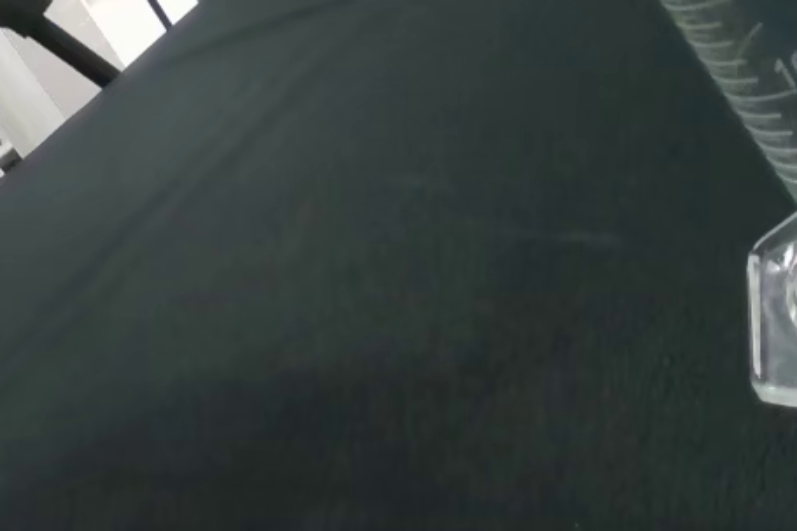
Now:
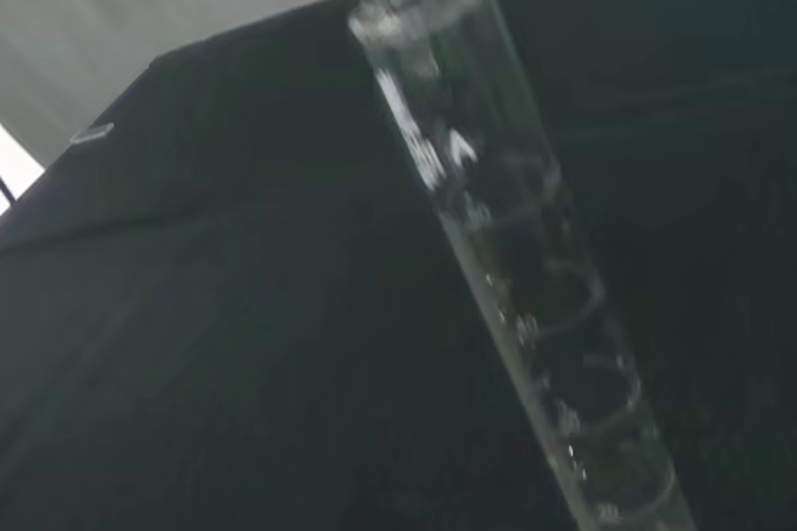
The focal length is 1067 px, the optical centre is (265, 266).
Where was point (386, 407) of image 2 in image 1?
[573, 148]
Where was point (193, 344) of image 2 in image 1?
[342, 117]
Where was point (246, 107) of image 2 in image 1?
out of view
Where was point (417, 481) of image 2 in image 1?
[609, 220]
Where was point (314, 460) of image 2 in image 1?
[473, 211]
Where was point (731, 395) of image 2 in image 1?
out of view
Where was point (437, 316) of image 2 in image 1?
[650, 46]
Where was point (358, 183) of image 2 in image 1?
out of view
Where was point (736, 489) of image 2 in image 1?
out of view
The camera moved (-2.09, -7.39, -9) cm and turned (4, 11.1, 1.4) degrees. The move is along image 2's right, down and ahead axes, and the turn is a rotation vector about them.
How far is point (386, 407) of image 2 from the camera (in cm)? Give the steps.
In image 1: (573, 148)
Lens distortion: small
Without the rotation = (573, 148) rotated by (-4, -11.1, -1.4) degrees = (355, 221)
Parallax in y = 221 - 407 = -186 px
Pixels from centre = 221 - 266 = -45 px
Depth = (focal length × move down - pixels from centre × move ahead) / parallax = (1067 × (-7.39) - (-45) × (-9)) / (-186) = (-7885.13 - 405) / (-186) = -8290.13 / (-186) = 44.6 cm
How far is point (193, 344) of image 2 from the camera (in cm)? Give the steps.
In image 1: (342, 117)
Lens distortion: small
Without the rotation = (342, 117) rotated by (-4, -11.1, -1.4) degrees = (132, 193)
Parallax in y = 193 - 344 = -151 px
Pixels from centre = 193 - 266 = -73 px
Depth = (focal length × move down - pixels from centre × move ahead) / parallax = (1067 × (-7.39) - (-73) × (-9)) / (-151) = (-7885.13 - 657) / (-151) = -8542.13 / (-151) = 56.6 cm
